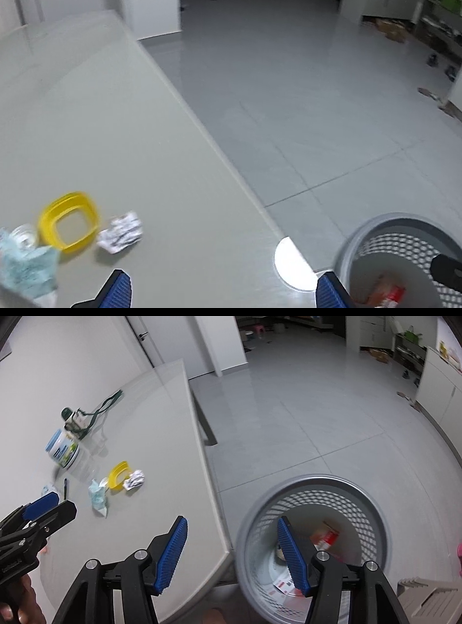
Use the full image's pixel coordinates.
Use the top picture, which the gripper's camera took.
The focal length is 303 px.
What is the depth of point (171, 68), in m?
1.909
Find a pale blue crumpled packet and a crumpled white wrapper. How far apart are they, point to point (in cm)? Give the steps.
Pale blue crumpled packet: pixel (26, 269), depth ≈ 24.7 cm
Crumpled white wrapper: pixel (120, 232), depth ≈ 30.4 cm
Gap in the image plane ≈ 9.4 cm
Depth gap = 30.4 - 24.7 = 5.7 cm
Distance = √(gap in the image plane² + depth gap²) = √(9.4² + 5.7²) = 11.0 cm
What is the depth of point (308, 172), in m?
1.391
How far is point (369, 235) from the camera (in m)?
0.381
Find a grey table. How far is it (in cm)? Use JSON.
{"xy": [185, 172], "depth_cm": 38.7}
